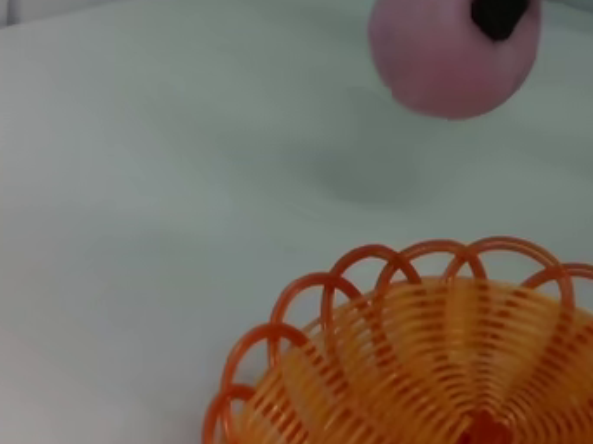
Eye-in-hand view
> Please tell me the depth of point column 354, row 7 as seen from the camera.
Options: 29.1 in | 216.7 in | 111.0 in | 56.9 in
29.1 in
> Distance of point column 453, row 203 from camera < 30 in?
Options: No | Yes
Yes
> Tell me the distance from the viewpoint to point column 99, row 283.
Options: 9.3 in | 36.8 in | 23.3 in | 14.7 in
14.7 in
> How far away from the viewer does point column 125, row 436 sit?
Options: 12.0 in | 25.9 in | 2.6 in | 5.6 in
12.0 in
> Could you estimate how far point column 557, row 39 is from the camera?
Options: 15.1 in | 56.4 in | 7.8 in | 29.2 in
29.2 in
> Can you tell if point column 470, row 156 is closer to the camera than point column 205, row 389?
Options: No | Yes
No
